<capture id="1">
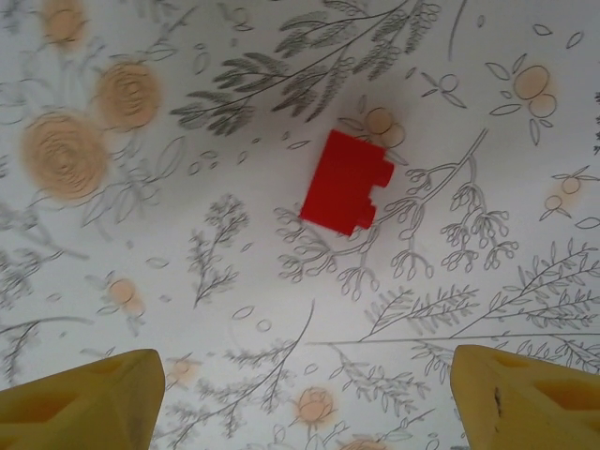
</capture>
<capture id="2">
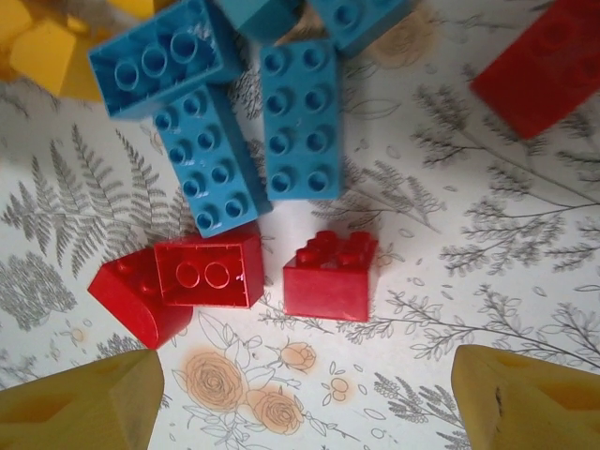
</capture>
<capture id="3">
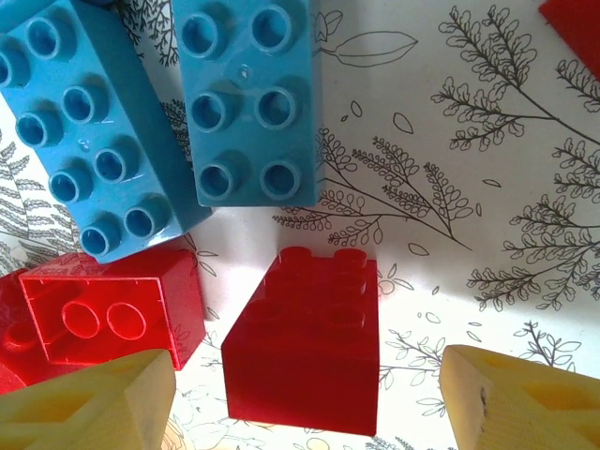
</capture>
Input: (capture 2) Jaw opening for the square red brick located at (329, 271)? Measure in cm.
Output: 3.1
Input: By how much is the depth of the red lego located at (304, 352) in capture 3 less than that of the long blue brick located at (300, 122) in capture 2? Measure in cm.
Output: 7.9
